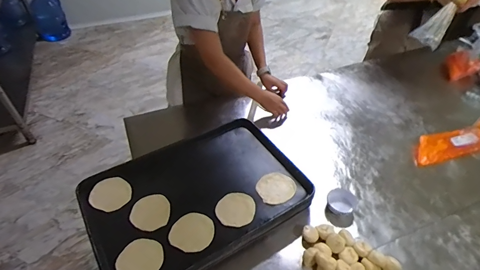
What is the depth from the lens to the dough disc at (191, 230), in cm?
84.4
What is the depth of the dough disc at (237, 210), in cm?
90.0
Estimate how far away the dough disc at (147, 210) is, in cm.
88.1
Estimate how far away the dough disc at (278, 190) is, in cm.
95.4
